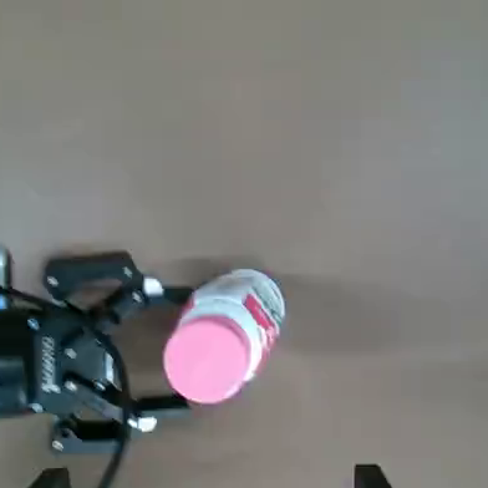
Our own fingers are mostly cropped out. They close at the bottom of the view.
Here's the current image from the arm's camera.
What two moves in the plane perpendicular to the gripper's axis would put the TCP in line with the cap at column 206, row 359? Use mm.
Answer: 9 mm left / 21 mm up.
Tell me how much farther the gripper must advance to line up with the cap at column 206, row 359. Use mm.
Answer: Approximately 66 mm.
